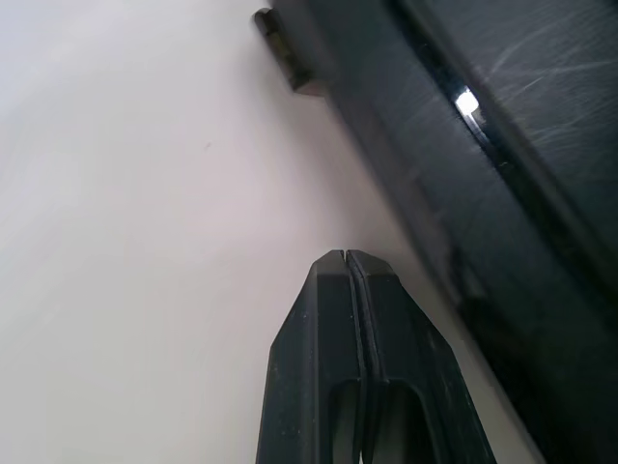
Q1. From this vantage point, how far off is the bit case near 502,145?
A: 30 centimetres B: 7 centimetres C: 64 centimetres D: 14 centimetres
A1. B

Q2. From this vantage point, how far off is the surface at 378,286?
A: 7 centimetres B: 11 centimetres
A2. A

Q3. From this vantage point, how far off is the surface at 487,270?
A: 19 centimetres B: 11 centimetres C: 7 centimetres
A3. C

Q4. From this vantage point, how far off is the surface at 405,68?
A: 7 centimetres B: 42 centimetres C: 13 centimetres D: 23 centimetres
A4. A

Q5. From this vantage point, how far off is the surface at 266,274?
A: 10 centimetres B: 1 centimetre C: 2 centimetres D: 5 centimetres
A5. A

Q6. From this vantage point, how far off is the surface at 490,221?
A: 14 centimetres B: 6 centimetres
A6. B

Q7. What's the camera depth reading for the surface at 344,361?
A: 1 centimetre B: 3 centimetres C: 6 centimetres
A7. C

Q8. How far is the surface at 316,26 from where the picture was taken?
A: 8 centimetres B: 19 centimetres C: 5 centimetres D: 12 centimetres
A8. A

